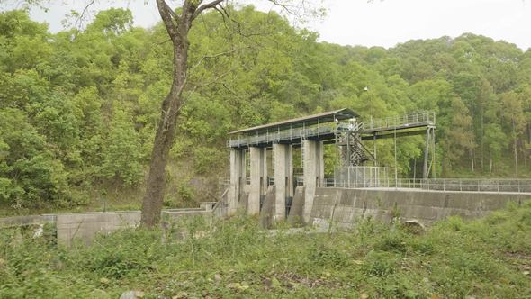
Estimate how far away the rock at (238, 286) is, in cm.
523.8
